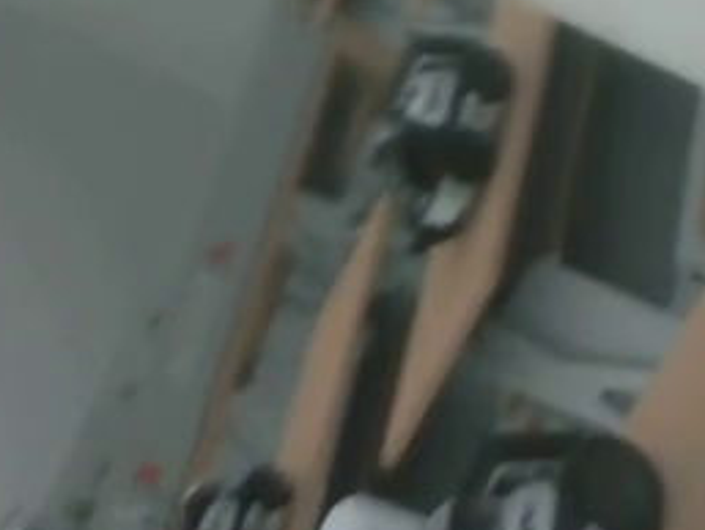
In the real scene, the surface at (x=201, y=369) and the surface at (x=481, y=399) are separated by 5 centimeters, point to point.
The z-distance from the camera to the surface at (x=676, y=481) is 29 centimeters.
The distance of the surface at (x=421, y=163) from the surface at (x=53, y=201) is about 6 centimeters.
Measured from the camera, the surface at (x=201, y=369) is 27 centimeters away.
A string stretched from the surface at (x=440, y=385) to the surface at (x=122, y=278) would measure 6 centimeters.
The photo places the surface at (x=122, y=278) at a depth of 28 centimeters.
